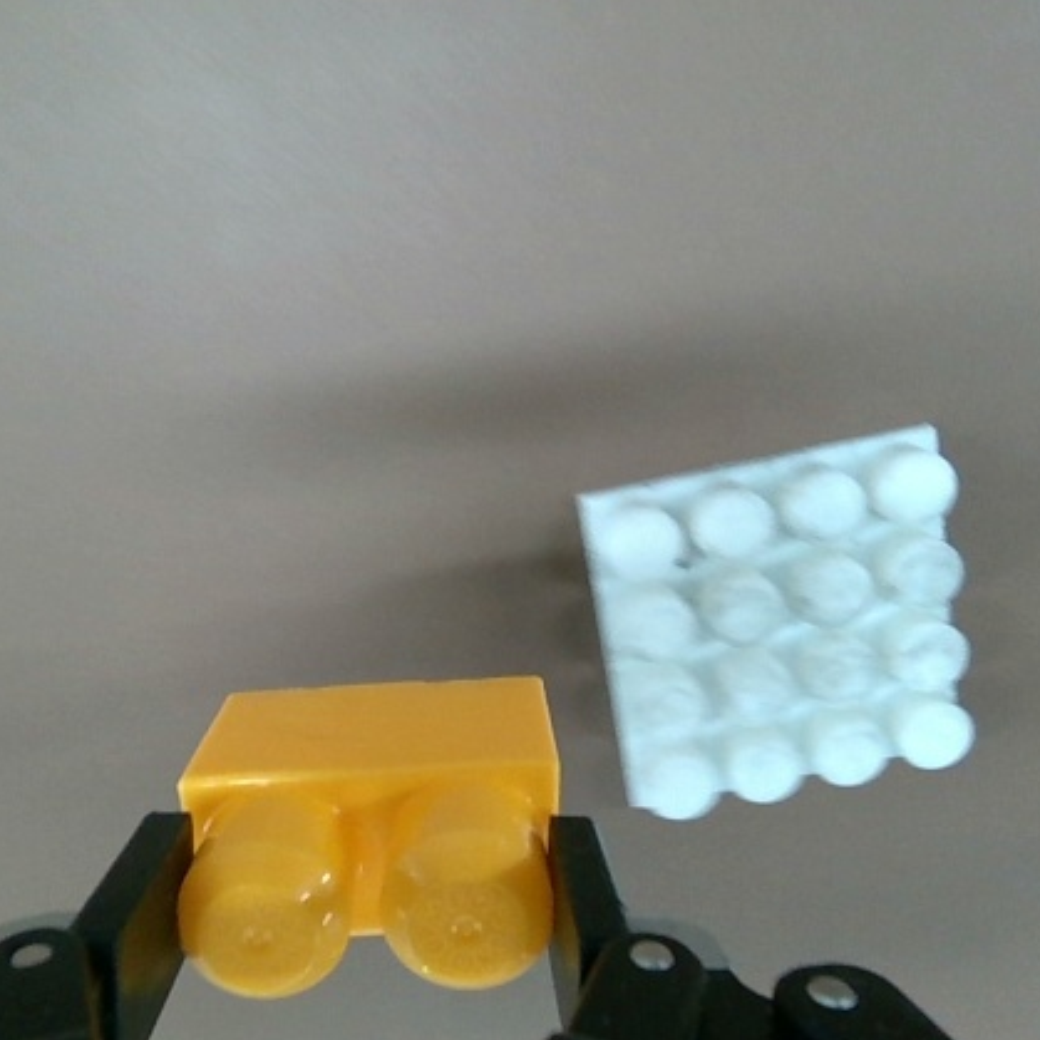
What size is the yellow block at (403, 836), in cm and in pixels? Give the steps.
Actual size: about 5.4 cm
Opposite edges: (196, 846), (545, 830)
Apparent size = sqrt((545 - 196)^2 + (846 - 830)^2) = 349 px
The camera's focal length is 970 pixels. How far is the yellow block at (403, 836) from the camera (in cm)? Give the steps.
Distance = focal length * actual size / apparent size = 970 * 5.4 / 349 = 15.0 cm
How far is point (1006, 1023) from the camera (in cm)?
41.0
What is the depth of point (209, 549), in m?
0.35
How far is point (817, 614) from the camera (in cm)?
33.3
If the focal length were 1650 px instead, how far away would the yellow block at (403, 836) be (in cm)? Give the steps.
Distance = focal length * actual size / apparent size = 1650 * 5.4 / 349 = 25.5 cm
